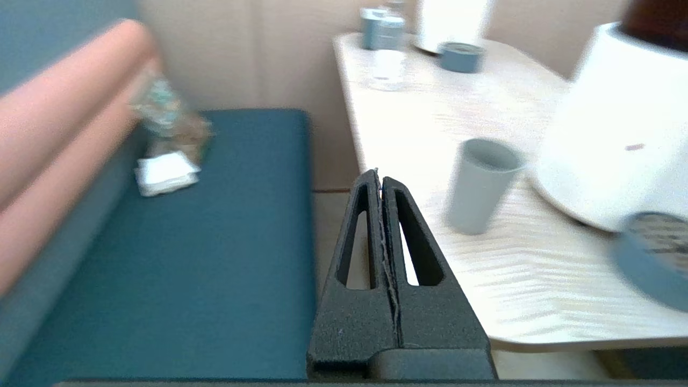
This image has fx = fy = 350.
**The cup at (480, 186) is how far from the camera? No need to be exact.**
I'd estimate 418mm.

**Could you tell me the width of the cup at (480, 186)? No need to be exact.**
Somewhere near 66mm.

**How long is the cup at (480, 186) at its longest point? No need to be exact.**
Around 127mm, longest side.

